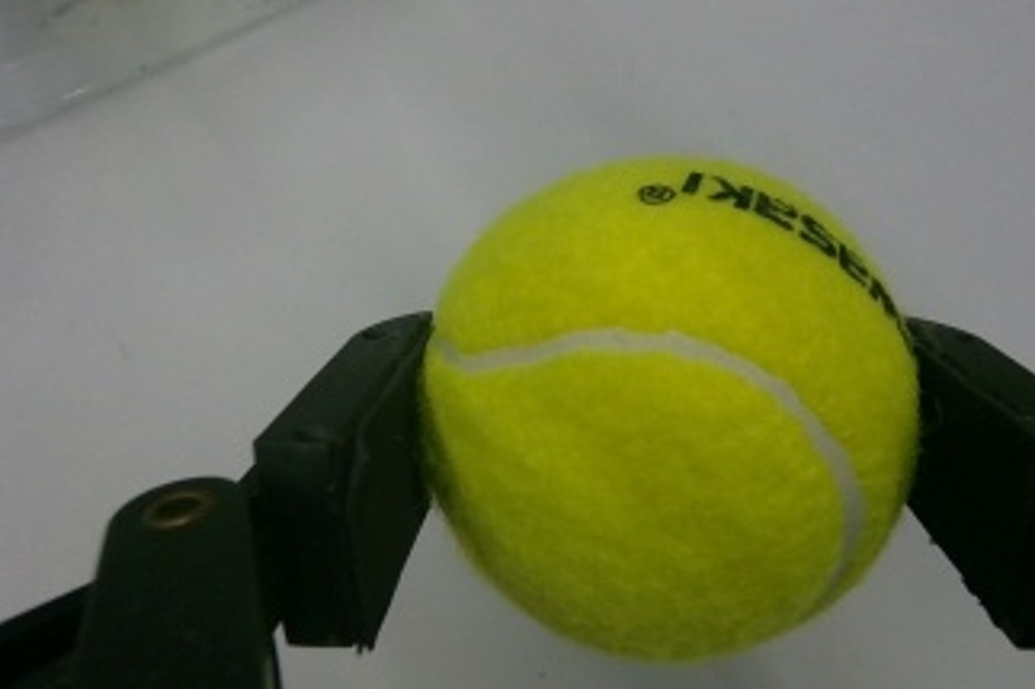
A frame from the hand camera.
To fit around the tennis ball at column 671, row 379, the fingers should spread 57 millimetres.
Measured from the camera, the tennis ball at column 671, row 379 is 69 millimetres away.
